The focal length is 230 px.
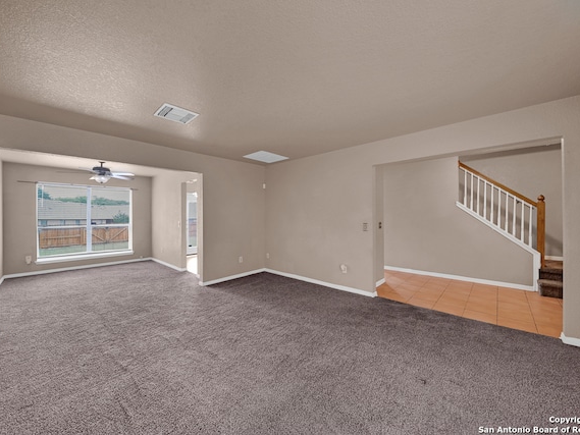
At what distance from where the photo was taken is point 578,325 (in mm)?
2338

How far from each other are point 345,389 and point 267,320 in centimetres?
139

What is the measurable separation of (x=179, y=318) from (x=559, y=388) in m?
3.72

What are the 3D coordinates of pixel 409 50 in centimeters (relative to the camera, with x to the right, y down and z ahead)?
(83, -117, 163)

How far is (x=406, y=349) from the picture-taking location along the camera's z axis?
2324 millimetres

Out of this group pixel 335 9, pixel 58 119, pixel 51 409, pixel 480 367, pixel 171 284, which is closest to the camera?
pixel 335 9

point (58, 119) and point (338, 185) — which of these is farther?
point (338, 185)

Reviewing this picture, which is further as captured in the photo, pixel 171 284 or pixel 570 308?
pixel 171 284

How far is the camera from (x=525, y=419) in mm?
1517

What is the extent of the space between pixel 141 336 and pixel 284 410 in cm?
192

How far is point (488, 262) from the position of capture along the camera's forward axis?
4336 mm

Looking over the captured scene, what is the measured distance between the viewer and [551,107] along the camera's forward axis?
2.45 metres

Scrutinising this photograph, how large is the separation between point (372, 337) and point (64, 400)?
2.68 meters

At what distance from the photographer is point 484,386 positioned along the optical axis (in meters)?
1.81

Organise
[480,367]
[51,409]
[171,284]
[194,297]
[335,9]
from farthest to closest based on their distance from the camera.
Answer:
1. [171,284]
2. [194,297]
3. [480,367]
4. [51,409]
5. [335,9]

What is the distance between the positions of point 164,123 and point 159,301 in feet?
8.78

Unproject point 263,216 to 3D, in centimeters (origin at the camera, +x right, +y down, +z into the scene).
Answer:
(-64, -2, 564)

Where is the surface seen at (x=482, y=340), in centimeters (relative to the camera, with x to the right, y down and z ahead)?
(202, 130, 246)

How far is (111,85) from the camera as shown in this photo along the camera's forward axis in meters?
2.05

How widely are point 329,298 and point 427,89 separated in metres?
3.03

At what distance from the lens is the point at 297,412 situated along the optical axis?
62.6 inches

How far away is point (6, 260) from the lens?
16.5 feet

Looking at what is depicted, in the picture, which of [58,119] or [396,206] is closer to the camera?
[58,119]
